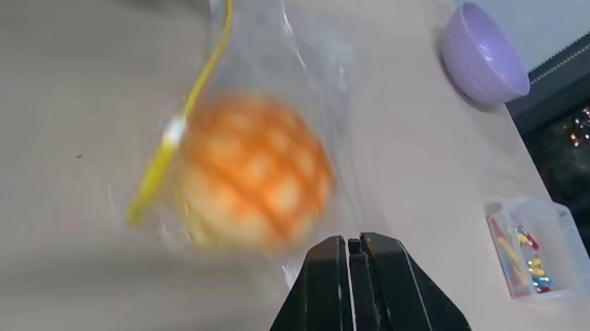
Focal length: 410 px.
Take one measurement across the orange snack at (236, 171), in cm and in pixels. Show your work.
Actual size ≈ 8.1 cm
Opposite edges: (181, 168), (333, 177)
Apparent size = √((333 − 181)² + (177 − 168)²) = 152 px
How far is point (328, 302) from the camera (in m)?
0.070
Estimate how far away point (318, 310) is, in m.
0.068
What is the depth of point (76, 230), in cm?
17.0
